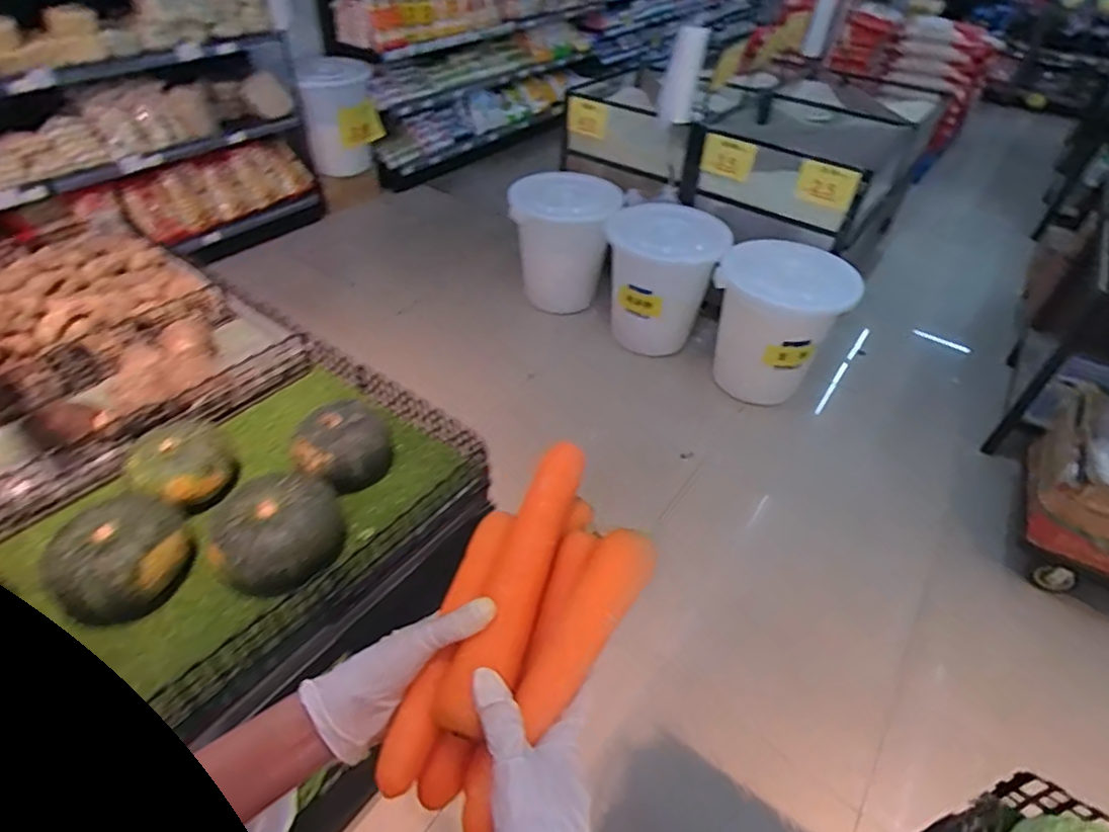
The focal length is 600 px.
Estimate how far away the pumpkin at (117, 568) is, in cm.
84.5
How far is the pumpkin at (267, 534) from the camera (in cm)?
90.2
